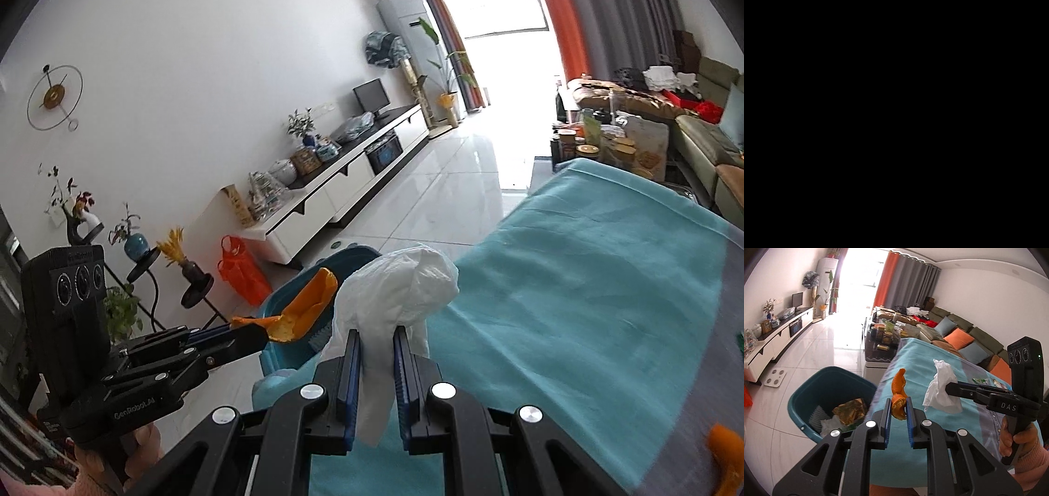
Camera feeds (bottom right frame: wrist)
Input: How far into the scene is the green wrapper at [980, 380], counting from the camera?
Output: 37.4 centimetres
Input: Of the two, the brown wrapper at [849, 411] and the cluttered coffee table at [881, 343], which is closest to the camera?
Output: the brown wrapper
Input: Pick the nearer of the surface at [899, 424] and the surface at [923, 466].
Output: the surface at [923, 466]
